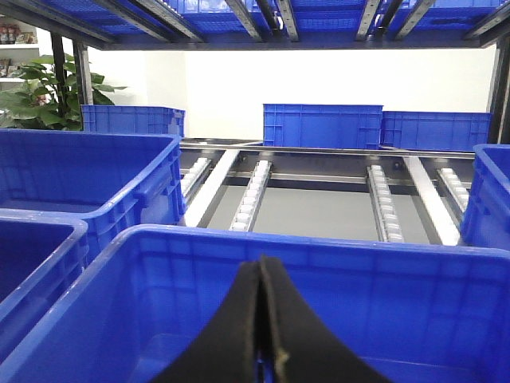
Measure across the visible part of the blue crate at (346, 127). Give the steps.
Actual size ≈ 38.5 cm
Edge pixels: (263, 125), (379, 127)
Size in pixels = √((379 - 263)² + (127 - 125)²) = 116 px
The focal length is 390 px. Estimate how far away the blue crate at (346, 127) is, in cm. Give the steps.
Depth = focal length × actual size / size in pixels = 390 × 38.5 / 116 = 129.4 cm
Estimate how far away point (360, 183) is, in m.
1.002
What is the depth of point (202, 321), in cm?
48.4
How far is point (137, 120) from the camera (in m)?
1.726
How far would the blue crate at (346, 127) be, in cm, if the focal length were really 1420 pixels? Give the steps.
Depth = focal length × actual size / size in pixels = 1420 × 38.5 / 116 = 471.3 cm
